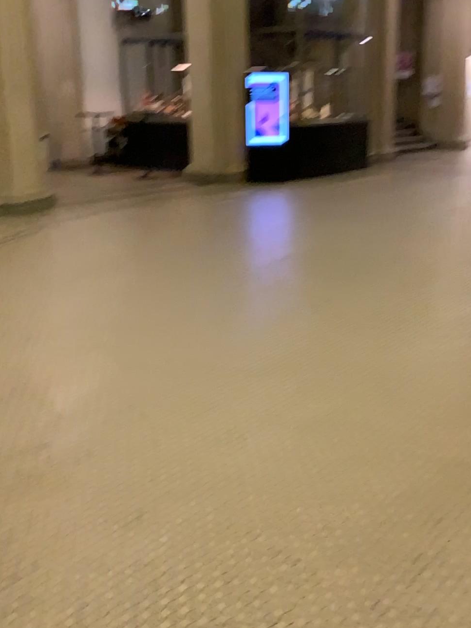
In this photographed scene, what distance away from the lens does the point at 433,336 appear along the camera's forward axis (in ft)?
15.1

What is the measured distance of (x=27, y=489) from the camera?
3.02m

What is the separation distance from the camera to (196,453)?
327 cm

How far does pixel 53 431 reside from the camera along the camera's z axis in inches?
138

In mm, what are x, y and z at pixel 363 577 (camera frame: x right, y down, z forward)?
(402, 827, 2434)

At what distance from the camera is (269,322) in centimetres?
497

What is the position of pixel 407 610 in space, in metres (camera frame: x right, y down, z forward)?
(0.51, 0.87, 2.28)

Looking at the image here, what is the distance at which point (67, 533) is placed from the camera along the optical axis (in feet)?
8.94

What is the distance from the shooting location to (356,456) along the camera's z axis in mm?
3206

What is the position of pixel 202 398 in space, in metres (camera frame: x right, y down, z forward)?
(-0.16, 0.42, 3.83)

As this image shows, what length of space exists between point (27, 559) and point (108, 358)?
190 cm

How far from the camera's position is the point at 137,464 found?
3.19 metres

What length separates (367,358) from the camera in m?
4.30
